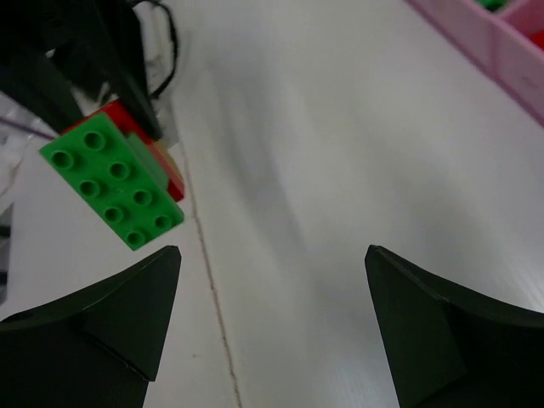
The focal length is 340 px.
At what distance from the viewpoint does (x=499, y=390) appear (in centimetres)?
6.5

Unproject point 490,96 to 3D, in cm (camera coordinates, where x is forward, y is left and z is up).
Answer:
(27.9, -17.9, 9.4)

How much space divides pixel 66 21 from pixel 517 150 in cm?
30.7

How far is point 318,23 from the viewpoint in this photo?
40.4 cm

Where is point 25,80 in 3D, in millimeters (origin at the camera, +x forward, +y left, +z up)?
(164, 125, 63)

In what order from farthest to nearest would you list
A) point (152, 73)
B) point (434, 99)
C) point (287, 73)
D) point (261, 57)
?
point (152, 73)
point (261, 57)
point (287, 73)
point (434, 99)

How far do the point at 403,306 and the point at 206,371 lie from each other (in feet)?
1.023

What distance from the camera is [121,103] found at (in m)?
0.180

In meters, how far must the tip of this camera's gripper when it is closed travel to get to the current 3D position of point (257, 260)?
0.218

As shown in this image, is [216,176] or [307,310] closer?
[307,310]

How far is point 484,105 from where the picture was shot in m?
0.280

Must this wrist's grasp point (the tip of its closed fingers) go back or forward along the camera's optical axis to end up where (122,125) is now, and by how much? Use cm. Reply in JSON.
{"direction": "forward", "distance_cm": 2.4}

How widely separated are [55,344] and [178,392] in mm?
360

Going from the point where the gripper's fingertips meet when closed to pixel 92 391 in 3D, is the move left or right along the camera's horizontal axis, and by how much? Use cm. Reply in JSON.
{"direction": "left", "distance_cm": 4.2}

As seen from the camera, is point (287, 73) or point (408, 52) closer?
point (408, 52)

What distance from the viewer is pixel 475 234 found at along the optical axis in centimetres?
26.0

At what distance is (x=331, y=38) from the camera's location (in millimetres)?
387

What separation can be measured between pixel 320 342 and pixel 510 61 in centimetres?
26.9

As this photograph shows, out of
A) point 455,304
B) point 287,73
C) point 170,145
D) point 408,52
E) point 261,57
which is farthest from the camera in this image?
point 170,145

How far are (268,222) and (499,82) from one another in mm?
246

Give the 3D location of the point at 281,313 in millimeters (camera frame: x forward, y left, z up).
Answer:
(332, -4, -104)

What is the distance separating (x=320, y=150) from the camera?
0.356 metres

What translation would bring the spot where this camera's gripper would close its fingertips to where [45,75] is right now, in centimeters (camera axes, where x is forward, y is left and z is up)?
(3.6, 12.7, 9.6)

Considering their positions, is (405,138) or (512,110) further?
(405,138)

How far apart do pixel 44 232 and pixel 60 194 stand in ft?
0.262

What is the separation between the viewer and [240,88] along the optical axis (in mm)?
449

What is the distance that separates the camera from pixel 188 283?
1.325 feet
